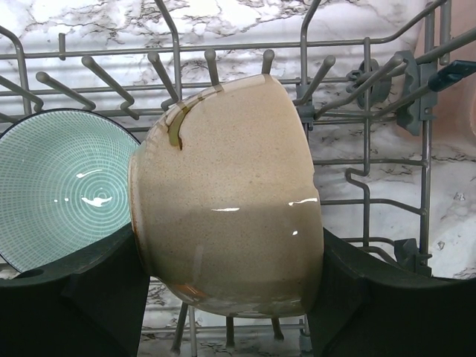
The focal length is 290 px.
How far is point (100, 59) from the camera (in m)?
0.242
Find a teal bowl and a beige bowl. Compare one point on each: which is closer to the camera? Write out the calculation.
Teal bowl: pixel (65, 156), depth ~ 18.9 cm
Beige bowl: pixel (224, 196), depth ~ 9.6 cm
Compare the depths: 9.6 < 18.9
Answer: beige bowl
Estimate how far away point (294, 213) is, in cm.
9.5
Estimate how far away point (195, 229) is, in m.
0.097
